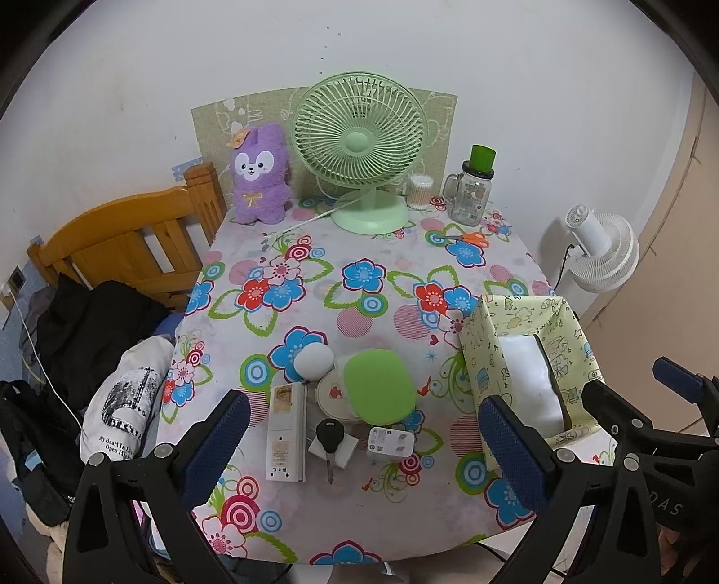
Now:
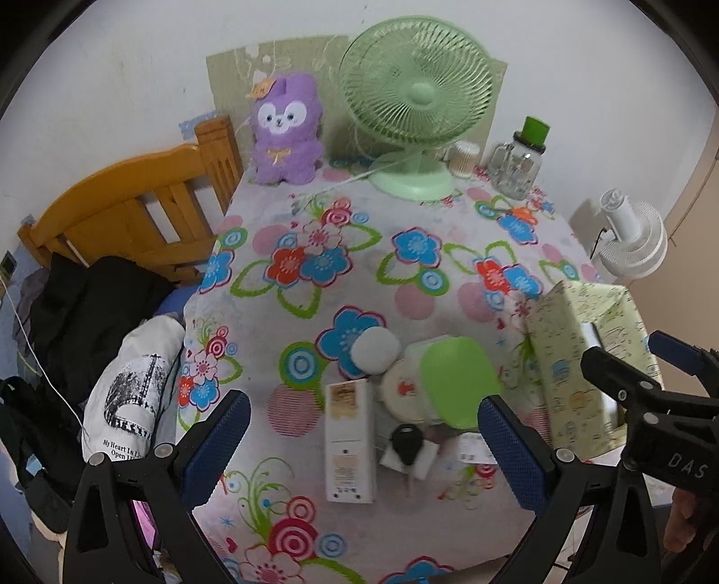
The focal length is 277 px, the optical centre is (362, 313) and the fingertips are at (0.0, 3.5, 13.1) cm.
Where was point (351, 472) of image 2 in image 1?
[283, 455]
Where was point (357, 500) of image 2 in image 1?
[286, 478]
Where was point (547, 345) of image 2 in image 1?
[472, 357]
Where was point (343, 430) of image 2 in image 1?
[280, 422]
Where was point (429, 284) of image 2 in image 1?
[369, 307]
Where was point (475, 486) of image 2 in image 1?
[399, 481]
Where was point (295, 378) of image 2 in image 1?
[251, 382]
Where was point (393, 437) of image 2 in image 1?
[317, 429]
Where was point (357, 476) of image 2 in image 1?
[288, 459]
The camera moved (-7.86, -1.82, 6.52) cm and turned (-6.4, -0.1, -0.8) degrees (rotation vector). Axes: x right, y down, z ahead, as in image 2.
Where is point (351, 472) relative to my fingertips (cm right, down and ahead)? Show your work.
In image 1: (283, 455)
Lens distortion: too large to triangulate
Estimated depth ≈ 21.9 cm
Right of the camera ≈ -1.0 cm
Down from the camera ≈ 14.3 cm
Offset = (right, down, depth) - fingertips = (-1.0, 14.3, 21.9) - (0.0, 3.5, 13.1) = (-1.0, 10.8, 8.8) cm
If I closed now, would that point be between the fingertips? no
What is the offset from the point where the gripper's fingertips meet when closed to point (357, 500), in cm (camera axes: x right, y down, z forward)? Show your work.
In image 1: (286, 478)
Lens distortion: too large to triangulate
Estimated depth ≈ 20.5 cm
Right of the camera ≈ -0.5 cm
Down from the camera ≈ 16.6 cm
Offset = (right, down, depth) - fingertips = (-0.5, 16.6, 20.5) - (0.0, 3.5, 13.1) = (-0.5, 13.1, 7.4) cm
If I closed now, would that point be between the fingertips? no
